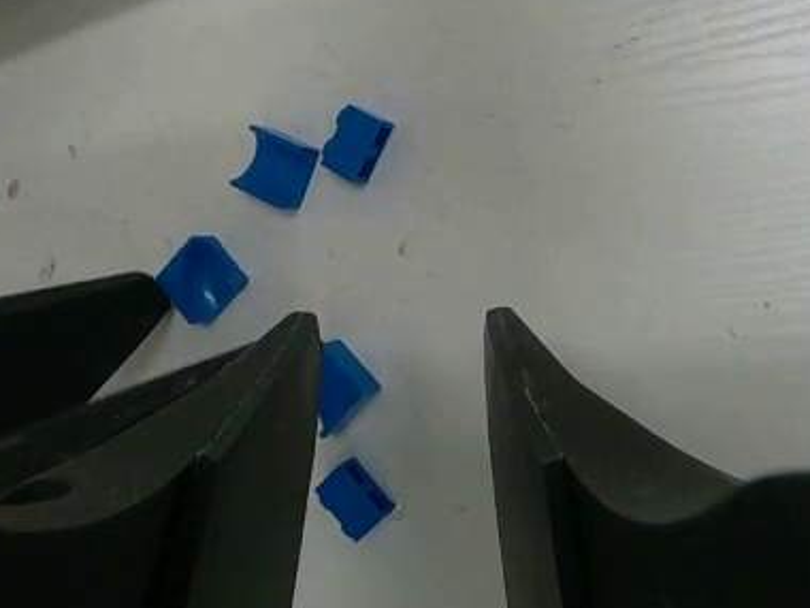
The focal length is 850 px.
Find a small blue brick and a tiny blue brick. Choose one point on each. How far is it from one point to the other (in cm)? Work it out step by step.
Small blue brick: pixel (282, 169), depth ≈ 20.4 cm
Tiny blue brick: pixel (348, 491), depth ≈ 19.5 cm
Difference across the image ≈ 7.7 cm
Depth difference = 20.4 - 19.5 = 0.9 cm
Distance = sqrt(difference across the image^2 + depth difference^2) = sqrt(7.7^2 + 0.9^2) = 7.8 cm
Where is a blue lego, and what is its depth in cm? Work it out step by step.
Pixel: (201, 278)
Edge pixels: (174, 253), (227, 306)
Size in the image = sqrt((227 - 174)^2 + (306 - 253)^2) = 75 px
Real size ≈ 1.9 cm
Depth = focal length * real size / size in the image = 850 * 1.9 / 75 = 21.5 cm
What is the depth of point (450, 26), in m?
0.192
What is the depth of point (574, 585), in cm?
6.4
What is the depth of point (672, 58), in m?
0.174
